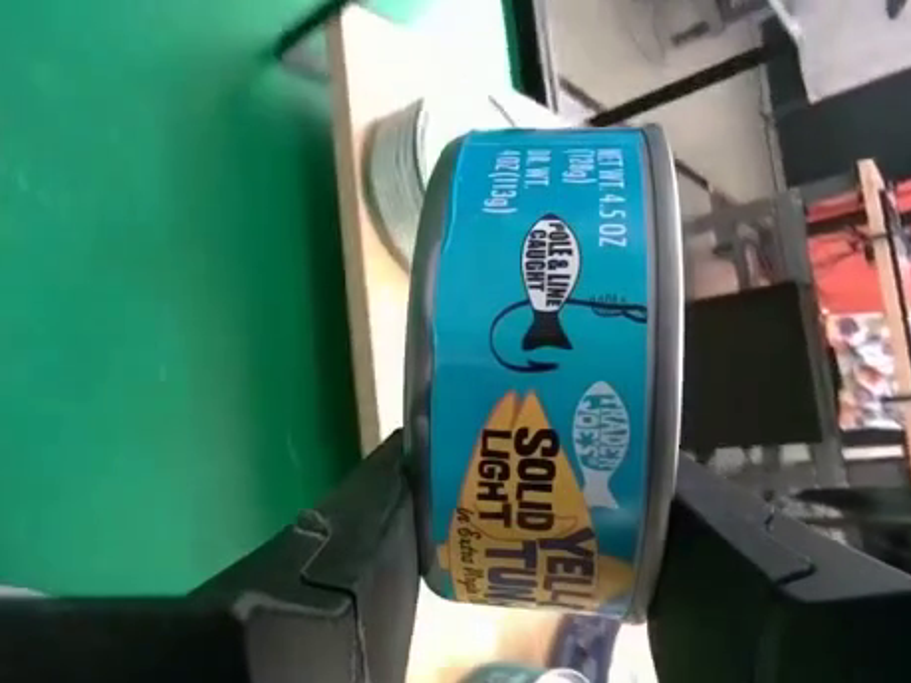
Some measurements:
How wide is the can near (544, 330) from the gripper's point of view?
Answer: ~3.4 centimetres
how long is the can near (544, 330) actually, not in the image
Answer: ~6.8 centimetres
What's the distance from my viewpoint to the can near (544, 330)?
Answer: ~8.0 centimetres
